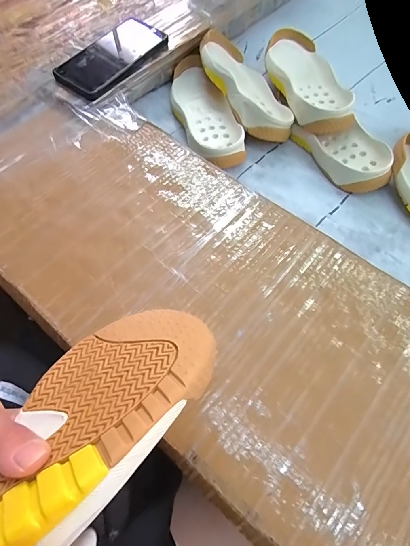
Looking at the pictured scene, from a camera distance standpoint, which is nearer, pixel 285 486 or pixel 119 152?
pixel 285 486

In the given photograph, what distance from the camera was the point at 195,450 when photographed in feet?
0.866

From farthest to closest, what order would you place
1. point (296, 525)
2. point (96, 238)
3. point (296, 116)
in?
point (296, 116) → point (96, 238) → point (296, 525)

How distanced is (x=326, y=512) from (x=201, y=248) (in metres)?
0.253

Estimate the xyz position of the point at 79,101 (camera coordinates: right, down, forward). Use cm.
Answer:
(-17.3, -23.6, 44.4)

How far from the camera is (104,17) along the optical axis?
555 mm

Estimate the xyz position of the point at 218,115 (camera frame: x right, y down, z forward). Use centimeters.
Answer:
(2.0, -24.0, 49.0)

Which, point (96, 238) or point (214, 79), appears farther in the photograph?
point (214, 79)

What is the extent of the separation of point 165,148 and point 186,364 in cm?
31.9

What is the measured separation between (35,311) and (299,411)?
10.52 inches

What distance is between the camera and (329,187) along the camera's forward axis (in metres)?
0.435

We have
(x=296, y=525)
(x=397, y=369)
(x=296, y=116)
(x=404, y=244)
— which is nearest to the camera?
(x=296, y=525)

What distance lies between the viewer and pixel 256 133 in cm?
44.9

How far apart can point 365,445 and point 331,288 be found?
0.460 ft

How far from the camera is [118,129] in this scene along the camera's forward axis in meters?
0.435

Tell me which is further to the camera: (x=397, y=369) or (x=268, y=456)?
(x=397, y=369)

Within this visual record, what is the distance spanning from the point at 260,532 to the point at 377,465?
0.106m

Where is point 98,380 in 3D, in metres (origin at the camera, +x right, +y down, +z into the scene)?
(-0.060, 0.061, 0.183)

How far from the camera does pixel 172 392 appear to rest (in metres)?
0.160

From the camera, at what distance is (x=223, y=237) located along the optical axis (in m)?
0.354

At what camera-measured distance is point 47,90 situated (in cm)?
45.1

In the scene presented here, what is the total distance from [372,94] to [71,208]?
0.511 m

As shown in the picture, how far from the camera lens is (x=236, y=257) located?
34.4 cm
